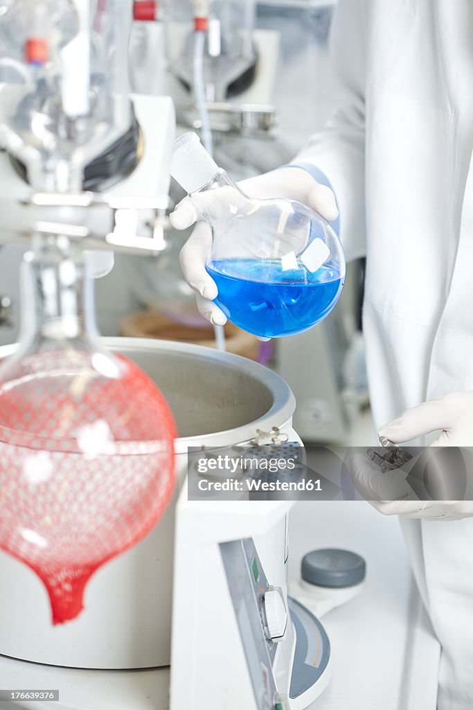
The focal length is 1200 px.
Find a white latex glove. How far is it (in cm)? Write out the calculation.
Location: (203, 230)
Endpoints: (181, 268), (307, 173)
Size in pixels = sqrt((307 - 181)**2 + (268 - 173)**2) = 158 px
True size ~ 11.9 cm
Depth = focal length * true size / size in pixels = 1200 * 11.9 / 158 = 90.4 cm
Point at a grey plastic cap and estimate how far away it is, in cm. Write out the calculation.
Location: (332, 568)
Endpoints: (300, 566), (365, 569)
Size in pixels = sqrt((365 - 300)**2 + (569 - 566)**2) = 65 px
True size ~ 5.6 cm
Depth = focal length * true size / size in pixels = 1200 * 5.6 / 65 = 103.4 cm
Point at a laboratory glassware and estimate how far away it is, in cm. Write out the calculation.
Location: (262, 249)
Endpoints: (175, 143), (318, 322)
Size in pixels = sqrt((318 - 175)**2 + (322 - 143)**2) = 229 px
True size ~ 16.0 cm
Depth = focal length * true size / size in pixels = 1200 * 16.0 / 229 = 83.8 cm
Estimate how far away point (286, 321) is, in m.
0.85
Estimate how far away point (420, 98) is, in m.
0.99
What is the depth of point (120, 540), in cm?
66.0
